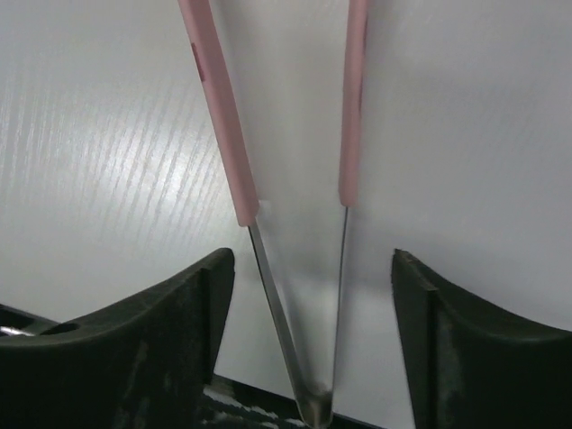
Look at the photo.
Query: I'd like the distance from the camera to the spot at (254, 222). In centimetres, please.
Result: 17.1 cm from the camera.
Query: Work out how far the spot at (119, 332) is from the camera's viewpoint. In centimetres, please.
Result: Its depth is about 8.0 cm.
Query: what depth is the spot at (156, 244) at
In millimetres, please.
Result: 181 mm from the camera.
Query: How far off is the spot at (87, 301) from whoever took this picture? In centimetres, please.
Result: It's roughly 19.3 cm from the lens.
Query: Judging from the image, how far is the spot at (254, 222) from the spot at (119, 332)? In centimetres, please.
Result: ~9.5 cm
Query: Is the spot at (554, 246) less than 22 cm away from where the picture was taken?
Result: yes
